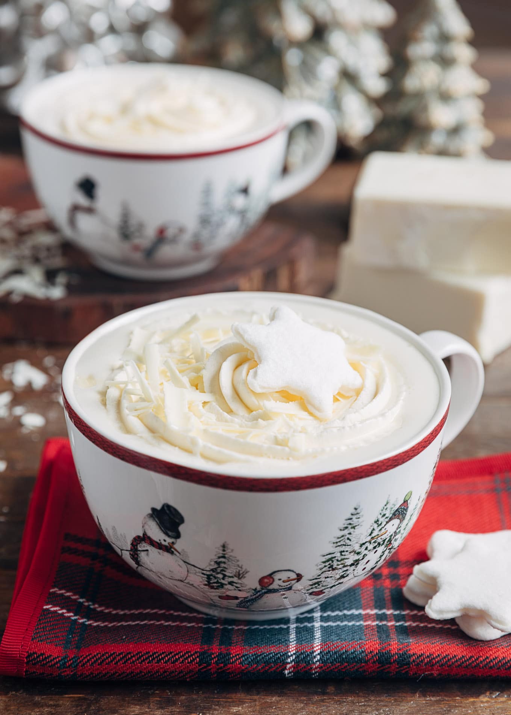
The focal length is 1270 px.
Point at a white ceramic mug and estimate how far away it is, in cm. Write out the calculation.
Location: (263, 502)
Edge pixels: (91, 510), (460, 430)
Size in the image = √((460 − 91)² + (510 − 430)²) = 378 px
Real size ≈ 10.8 cm
Distance from the camera = focal length × real size ÷ size in the image = 1270 × 10.8 ÷ 378 = 36.3 cm
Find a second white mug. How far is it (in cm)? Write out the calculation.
Location: (167, 186)
Edge pixels: (36, 191), (330, 161)
Size in the image = √((330 − 36)² + (191 − 161)²) = 296 px
Real size ≈ 13.8 cm
Distance from the camera = focal length × real size ÷ size in the image = 1270 × 13.8 ÷ 296 = 59.2 cm
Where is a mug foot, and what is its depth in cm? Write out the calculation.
Location: (245, 613)
Edge pixels: (175, 597), (317, 604)
Size in the image = √((317 − 175)² + (604 − 597)²) = 142 px
Real size ≈ 4.4 cm
Distance from the camera = focal length × real size ÷ size in the image = 1270 × 4.4 ÷ 142 = 39.4 cm
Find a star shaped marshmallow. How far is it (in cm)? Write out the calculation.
Location: (298, 359)
Edge pixels: (235, 324), (352, 392)
Size in the image = √((352 − 235)² + (392 − 324)²) = 135 px
Real size ≈ 4.0 cm
Distance from the camera = focal length × real size ÷ size in the image = 1270 × 4.0 ÷ 135 = 37.6 cm
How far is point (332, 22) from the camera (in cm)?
80.8
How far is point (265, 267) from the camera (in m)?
0.645
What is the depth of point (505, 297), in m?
0.612
